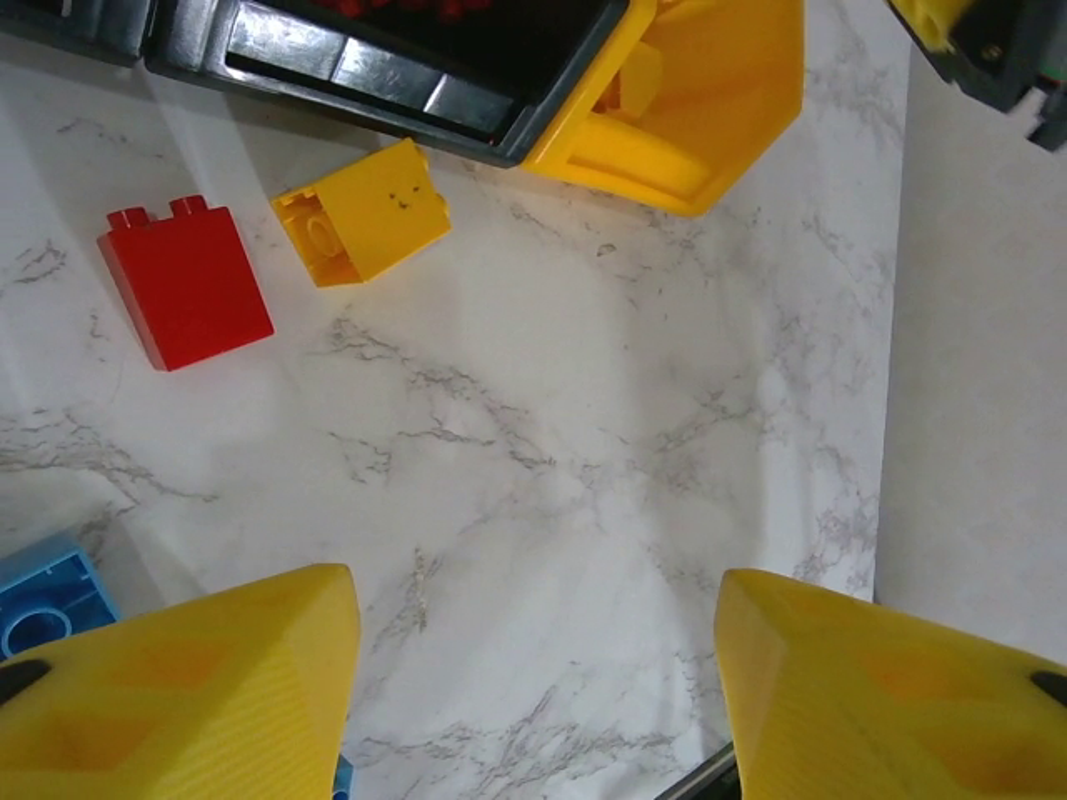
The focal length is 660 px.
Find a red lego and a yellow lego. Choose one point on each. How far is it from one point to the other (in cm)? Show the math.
Red lego: pixel (184, 282), depth ≈ 17.6 cm
Yellow lego: pixel (360, 214), depth ≈ 19.3 cm
Difference in the image plane ≈ 4.9 cm
Depth difference = 19.3 - 17.6 = 1.7 cm
Distance = √(difference in the image plane² + depth difference²) = √(4.9² + 1.7²) = 5.2 cm
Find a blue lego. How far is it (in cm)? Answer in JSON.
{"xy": [42, 609], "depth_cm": 15.3}
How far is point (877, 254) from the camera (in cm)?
56.9
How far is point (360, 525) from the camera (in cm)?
23.5
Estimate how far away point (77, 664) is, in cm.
6.5
